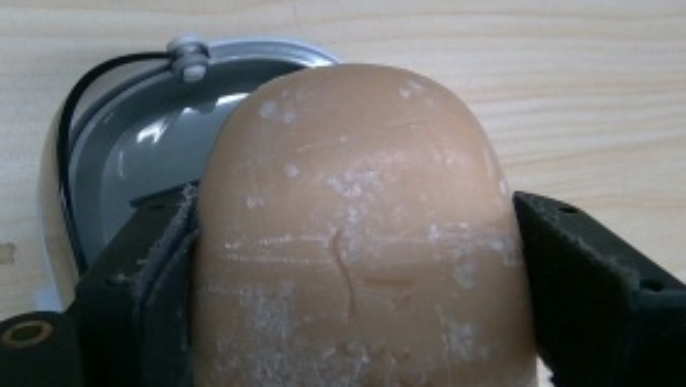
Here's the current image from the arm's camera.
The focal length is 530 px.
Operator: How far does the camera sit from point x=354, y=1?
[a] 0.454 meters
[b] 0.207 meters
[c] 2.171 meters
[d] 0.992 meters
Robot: [b]
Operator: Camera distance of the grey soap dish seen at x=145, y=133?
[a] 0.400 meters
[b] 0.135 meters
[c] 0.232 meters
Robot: [b]
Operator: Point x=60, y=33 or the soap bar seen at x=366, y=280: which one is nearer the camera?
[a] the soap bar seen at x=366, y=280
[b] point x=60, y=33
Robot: [a]
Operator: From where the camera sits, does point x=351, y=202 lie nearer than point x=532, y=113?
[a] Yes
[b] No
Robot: [a]
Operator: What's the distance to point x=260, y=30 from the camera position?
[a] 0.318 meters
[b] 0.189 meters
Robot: [b]
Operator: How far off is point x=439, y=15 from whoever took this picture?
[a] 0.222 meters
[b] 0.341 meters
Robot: [a]
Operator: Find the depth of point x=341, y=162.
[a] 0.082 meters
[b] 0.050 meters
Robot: [a]
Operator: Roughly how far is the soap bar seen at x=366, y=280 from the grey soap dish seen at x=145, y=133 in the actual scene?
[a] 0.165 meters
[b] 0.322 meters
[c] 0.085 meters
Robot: [c]
